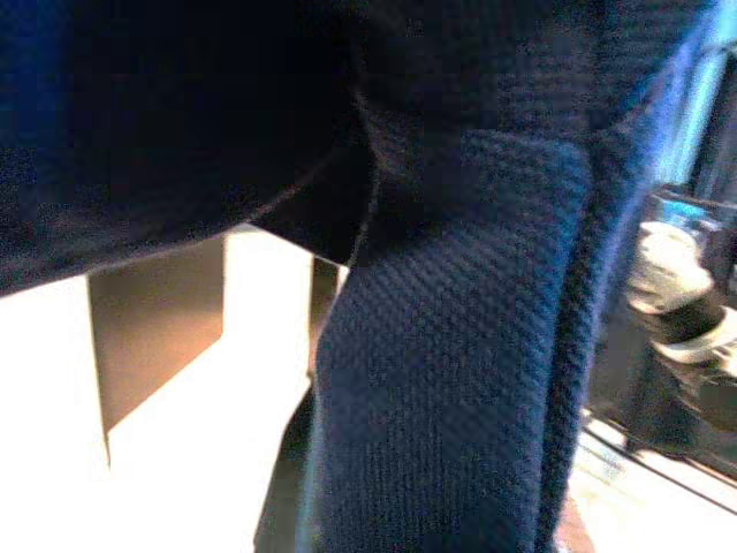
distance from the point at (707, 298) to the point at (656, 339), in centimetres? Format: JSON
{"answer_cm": 5.2}
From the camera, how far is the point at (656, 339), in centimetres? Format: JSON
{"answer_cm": 40.1}
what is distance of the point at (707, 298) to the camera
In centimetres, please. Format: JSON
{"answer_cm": 37.2}
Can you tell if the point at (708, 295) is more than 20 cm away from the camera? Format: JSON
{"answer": true}
